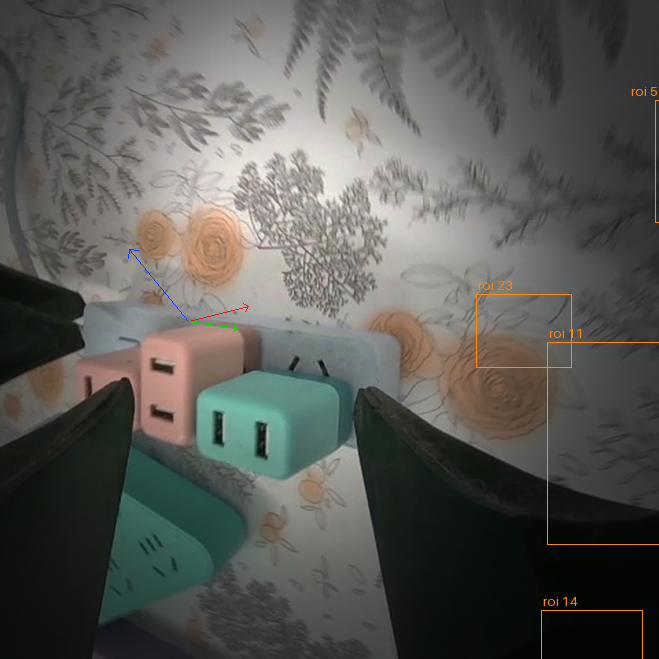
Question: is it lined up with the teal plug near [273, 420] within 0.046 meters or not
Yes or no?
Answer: Yes

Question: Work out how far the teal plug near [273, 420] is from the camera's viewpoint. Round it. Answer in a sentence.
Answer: The depth is 0.17 meters.

